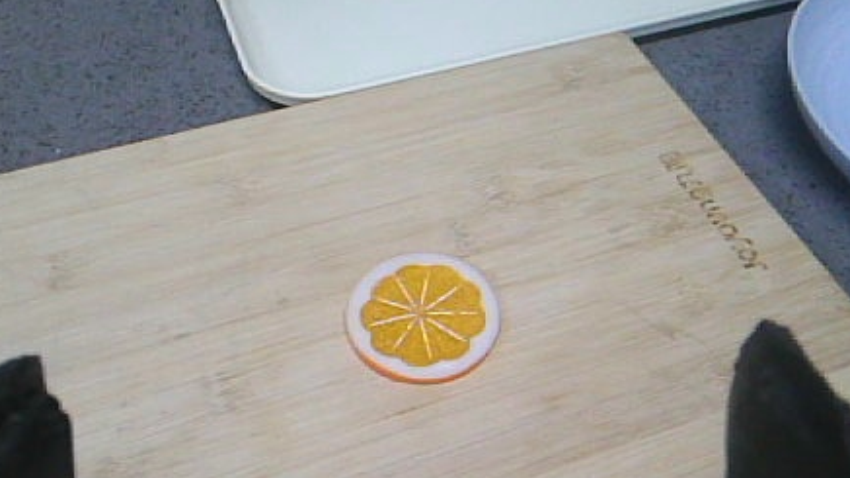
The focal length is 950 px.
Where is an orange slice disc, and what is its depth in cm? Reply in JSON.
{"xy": [420, 317], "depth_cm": 35.1}
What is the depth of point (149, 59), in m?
0.48
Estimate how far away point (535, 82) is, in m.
0.45
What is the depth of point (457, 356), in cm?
34.1
